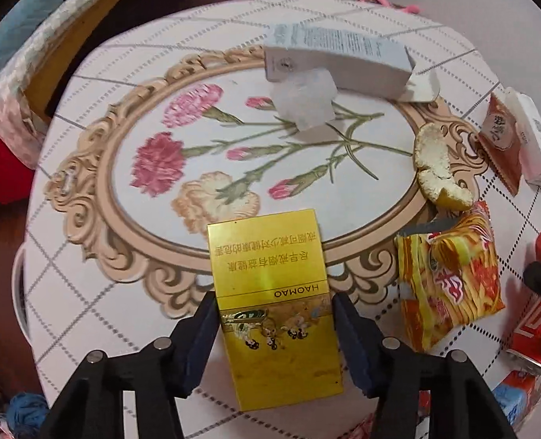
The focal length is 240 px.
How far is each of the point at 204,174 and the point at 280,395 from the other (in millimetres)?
128

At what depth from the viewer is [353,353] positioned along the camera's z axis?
0.236 feet

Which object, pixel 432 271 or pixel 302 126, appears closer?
pixel 432 271

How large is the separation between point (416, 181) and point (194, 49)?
0.21 m

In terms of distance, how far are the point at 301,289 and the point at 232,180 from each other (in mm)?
77

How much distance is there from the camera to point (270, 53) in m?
0.13

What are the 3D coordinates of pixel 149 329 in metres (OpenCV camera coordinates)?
(-0.074, 0.065, 0.123)

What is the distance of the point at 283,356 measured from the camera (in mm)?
91

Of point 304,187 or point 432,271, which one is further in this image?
point 304,187

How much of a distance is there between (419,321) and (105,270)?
0.618 ft

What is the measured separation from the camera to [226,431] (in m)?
0.10

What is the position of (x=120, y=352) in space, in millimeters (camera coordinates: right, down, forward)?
(-100, 85, 119)

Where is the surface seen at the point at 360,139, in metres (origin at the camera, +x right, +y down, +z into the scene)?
(0.058, -0.053, 0.145)

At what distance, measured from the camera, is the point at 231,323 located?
0.310ft

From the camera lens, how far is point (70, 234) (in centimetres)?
14.0

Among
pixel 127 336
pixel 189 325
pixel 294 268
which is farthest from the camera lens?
pixel 127 336

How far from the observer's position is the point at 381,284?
0.12 metres

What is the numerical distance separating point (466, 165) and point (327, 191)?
0.393ft

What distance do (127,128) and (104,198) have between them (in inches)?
2.28

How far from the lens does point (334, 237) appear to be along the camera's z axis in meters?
0.13

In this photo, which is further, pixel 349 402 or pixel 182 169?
pixel 182 169

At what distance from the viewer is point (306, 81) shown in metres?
0.13

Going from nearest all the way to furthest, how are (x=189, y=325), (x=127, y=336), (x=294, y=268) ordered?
(x=189, y=325)
(x=294, y=268)
(x=127, y=336)
